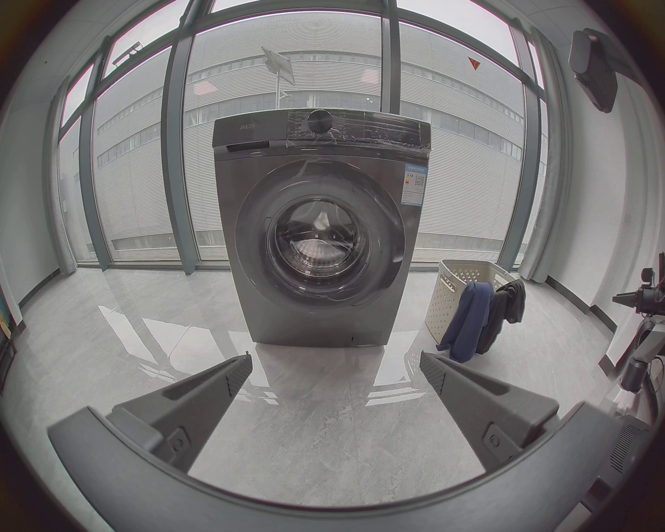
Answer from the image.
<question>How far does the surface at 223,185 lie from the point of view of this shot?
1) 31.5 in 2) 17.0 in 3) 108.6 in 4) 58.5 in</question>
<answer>2</answer>
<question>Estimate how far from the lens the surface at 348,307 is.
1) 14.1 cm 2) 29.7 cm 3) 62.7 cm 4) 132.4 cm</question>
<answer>3</answer>
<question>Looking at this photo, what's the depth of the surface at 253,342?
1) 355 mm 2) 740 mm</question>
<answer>2</answer>
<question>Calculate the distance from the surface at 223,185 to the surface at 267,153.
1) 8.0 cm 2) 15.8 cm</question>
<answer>2</answer>
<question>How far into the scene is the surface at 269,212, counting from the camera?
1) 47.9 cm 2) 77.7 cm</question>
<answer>1</answer>
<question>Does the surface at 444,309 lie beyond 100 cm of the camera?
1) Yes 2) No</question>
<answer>2</answer>
